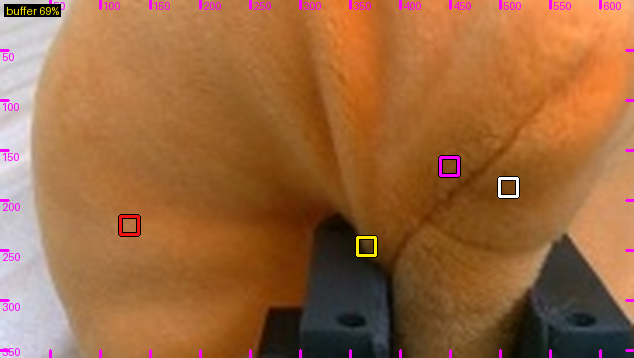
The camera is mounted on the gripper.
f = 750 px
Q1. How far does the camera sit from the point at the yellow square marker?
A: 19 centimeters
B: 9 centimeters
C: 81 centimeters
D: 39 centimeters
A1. B

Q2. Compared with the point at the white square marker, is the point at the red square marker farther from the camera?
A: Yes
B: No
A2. A

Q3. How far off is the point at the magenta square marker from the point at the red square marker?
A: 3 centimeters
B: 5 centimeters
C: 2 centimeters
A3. B

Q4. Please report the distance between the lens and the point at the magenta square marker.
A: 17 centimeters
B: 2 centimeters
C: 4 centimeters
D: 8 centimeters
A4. D

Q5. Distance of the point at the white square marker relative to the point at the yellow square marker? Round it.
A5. 2 centimeters

